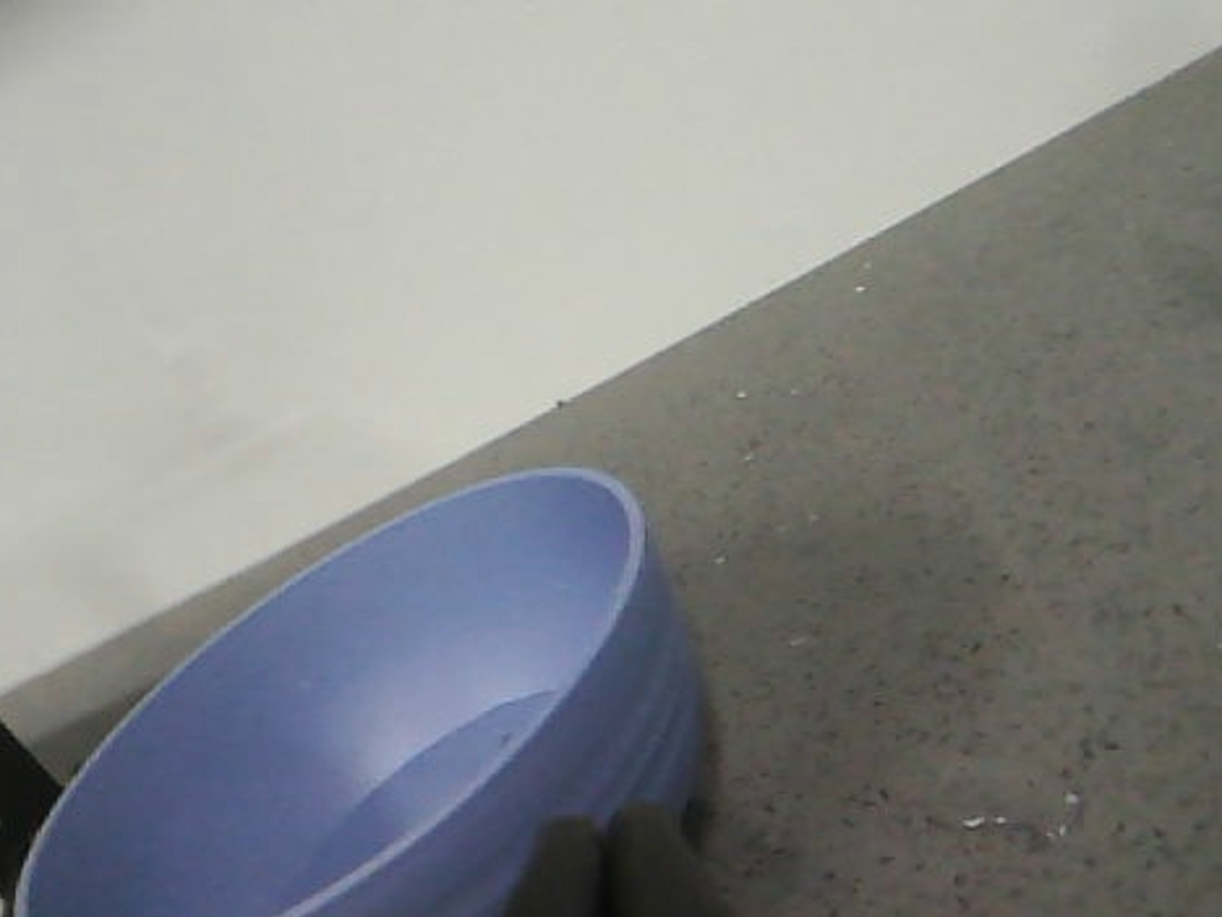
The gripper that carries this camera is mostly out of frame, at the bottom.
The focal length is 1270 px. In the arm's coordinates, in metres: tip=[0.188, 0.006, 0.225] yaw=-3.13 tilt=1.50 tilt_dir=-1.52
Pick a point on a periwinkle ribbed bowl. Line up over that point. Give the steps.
Periwinkle ribbed bowl: at (270, 873)
Going straight down, the gripper lands: below the image
Offset right in the image: about -0.141 m
Offset up in the image: about 0.170 m
Image right, in the arm's axes = (cos(yaw), sin(yaw)) = (cos(-3.13), sin(-3.13)) = (-1.000, -0.012)
Image up, in the arm's axes = (-sin(yaw), cos(yaw)) = (0.012, -1.000)
Move = offset right * image right + offset up * image up = -0.141 * (-1.000, -0.012) + 0.170 * (0.012, -1.000) = (0.143, -0.168) m
Target = tip + move = (0.188, 0.006) + (0.143, -0.168) = (0.331, -0.162) m
Distance to move = sqrt(0.143^2 + (-0.168)^2) = 0.221 m
Lined up to begin with (within 0.02 m)? 0.221 >= 0.02, so no
